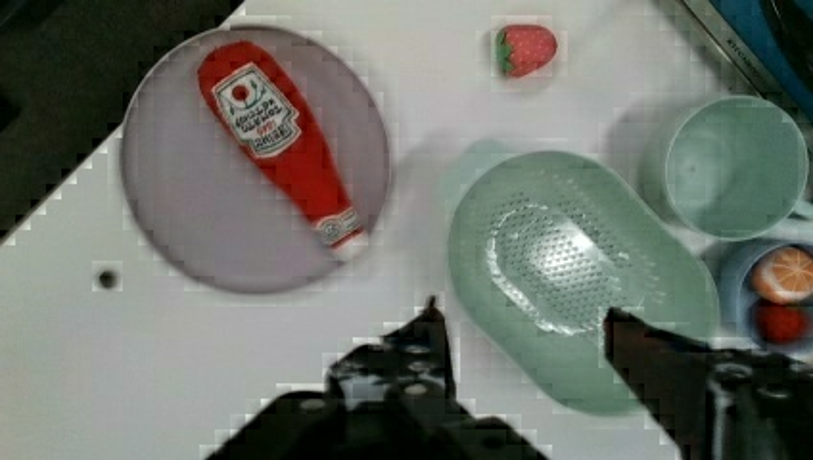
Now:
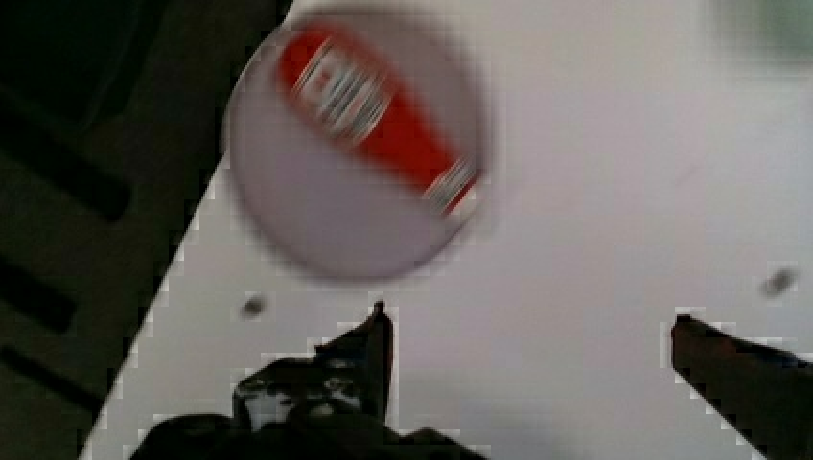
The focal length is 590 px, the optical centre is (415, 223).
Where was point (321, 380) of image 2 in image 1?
on the gripper
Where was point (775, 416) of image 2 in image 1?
on the gripper
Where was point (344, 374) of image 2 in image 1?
on the gripper
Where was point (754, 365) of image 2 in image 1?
on the gripper
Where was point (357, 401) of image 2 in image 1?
on the gripper
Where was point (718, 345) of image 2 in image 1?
on the gripper
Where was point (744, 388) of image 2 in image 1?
on the gripper
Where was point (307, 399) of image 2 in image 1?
on the gripper
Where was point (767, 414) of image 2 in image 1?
on the gripper
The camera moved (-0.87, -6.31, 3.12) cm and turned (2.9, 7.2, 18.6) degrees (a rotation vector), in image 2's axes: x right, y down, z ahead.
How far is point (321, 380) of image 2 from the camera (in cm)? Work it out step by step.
Same point in image 1: it moves with the camera, so can't triangulate
Depth ≈ 11.5 cm
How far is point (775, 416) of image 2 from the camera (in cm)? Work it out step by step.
Same point in image 1: it moves with the camera, so can't triangulate
Depth ≈ 12.5 cm
